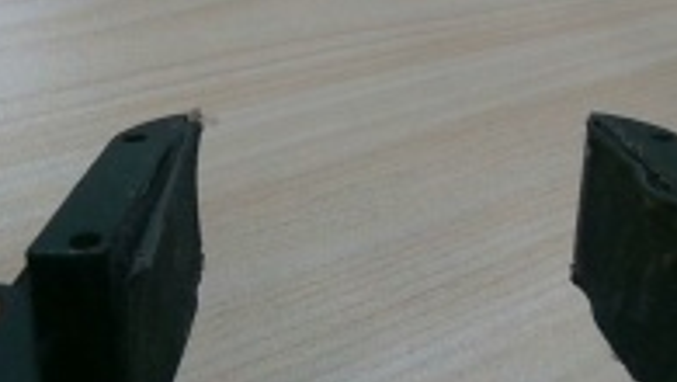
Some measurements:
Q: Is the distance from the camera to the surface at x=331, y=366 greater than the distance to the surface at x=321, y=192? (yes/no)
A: no
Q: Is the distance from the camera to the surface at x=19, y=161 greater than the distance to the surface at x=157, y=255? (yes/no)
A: yes
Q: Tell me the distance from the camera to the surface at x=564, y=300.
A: approximately 15.4cm
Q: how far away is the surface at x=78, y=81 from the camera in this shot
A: approximately 17.3cm
